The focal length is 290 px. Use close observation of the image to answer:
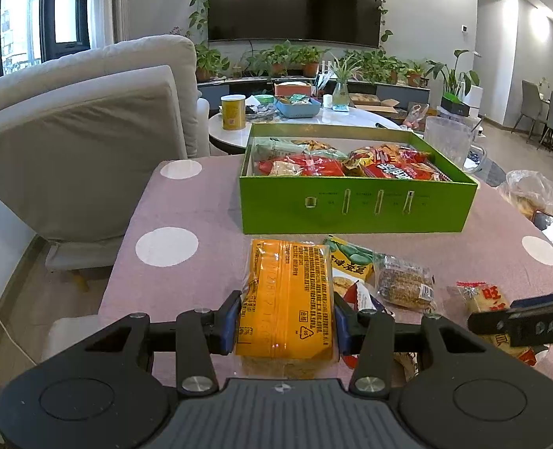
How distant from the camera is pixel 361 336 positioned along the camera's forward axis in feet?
0.32

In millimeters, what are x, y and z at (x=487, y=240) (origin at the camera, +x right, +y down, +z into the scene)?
(278, 20, 318)

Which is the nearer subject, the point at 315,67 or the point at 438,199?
the point at 438,199

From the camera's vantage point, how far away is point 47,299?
0.86m

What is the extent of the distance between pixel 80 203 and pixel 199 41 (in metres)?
2.10

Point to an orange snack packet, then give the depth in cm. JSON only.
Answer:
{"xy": [288, 300], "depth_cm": 13.0}

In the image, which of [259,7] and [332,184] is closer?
[332,184]

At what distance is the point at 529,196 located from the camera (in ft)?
1.65

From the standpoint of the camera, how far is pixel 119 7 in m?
1.61

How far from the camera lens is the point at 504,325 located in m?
0.14

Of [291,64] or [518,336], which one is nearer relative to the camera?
[518,336]

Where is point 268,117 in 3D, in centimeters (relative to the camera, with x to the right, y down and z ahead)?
(-3.3, -42.8, 112.8)

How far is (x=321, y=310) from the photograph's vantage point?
127 millimetres

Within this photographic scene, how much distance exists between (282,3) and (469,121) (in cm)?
207.3

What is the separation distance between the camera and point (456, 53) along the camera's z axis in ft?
7.33

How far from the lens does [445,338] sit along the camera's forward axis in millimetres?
82

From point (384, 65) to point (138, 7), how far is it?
90.26 inches

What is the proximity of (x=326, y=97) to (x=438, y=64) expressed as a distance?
2.22 meters

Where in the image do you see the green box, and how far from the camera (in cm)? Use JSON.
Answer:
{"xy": [356, 209], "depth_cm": 31.7}
